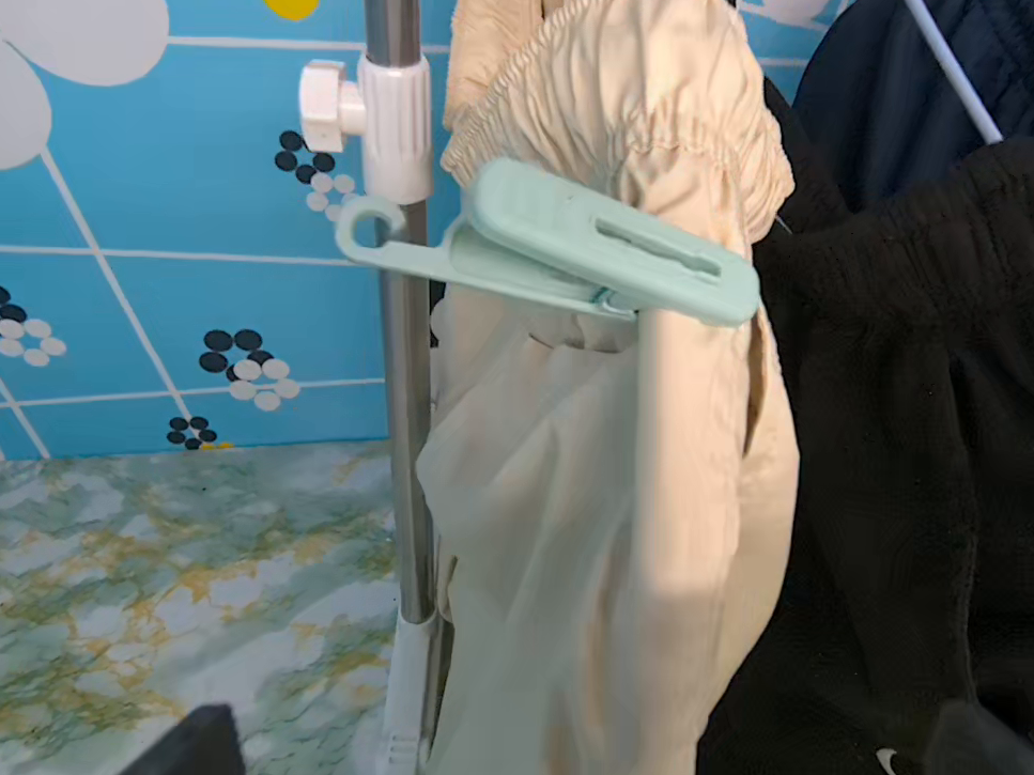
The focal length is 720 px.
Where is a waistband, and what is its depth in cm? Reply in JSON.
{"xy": [982, 234], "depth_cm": 20.9}
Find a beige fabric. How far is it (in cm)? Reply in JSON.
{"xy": [676, 532], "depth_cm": 14.0}
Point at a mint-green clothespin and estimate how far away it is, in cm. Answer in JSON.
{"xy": [548, 244], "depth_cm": 13.1}
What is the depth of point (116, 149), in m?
0.457
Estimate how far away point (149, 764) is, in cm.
8.0
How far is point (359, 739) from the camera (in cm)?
47.7
